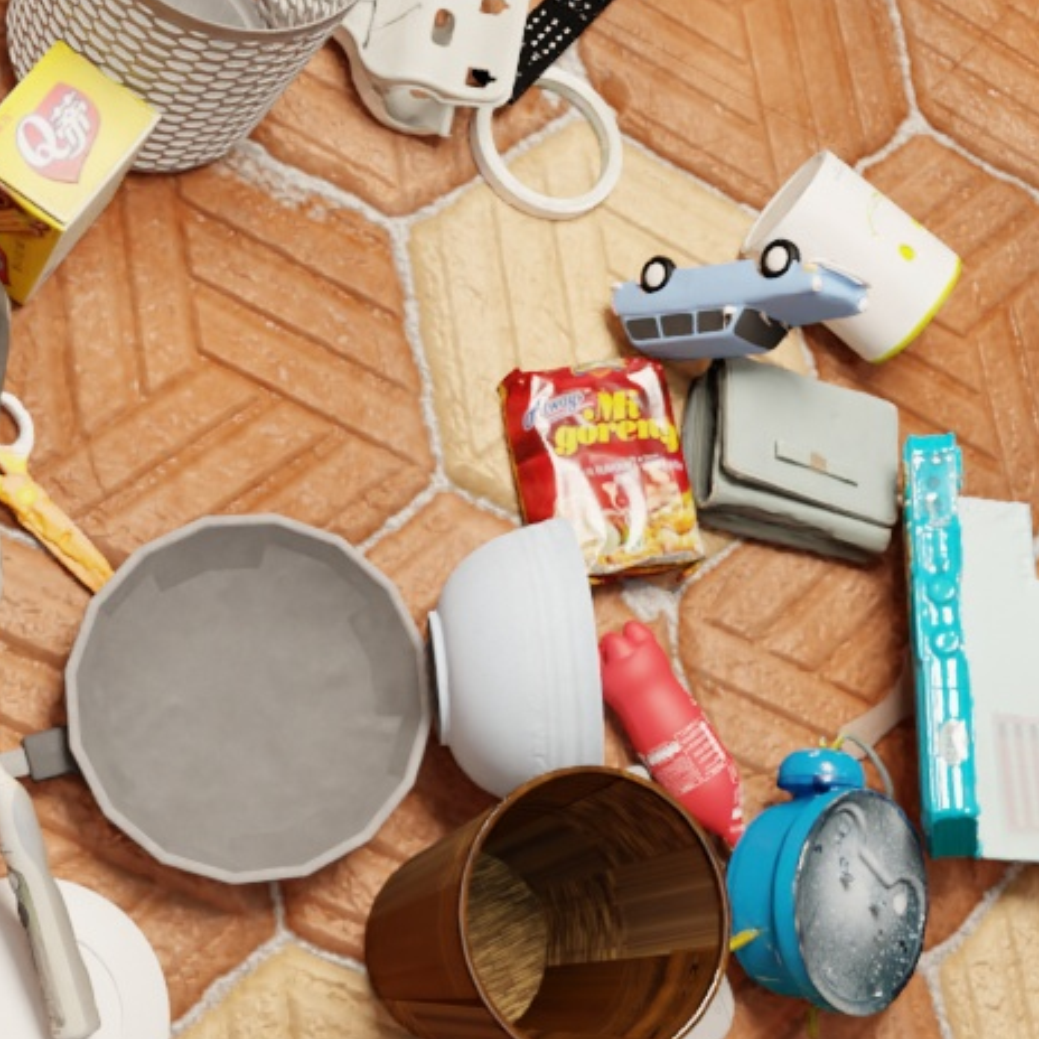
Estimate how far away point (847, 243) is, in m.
1.185
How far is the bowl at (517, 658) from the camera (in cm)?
102.7
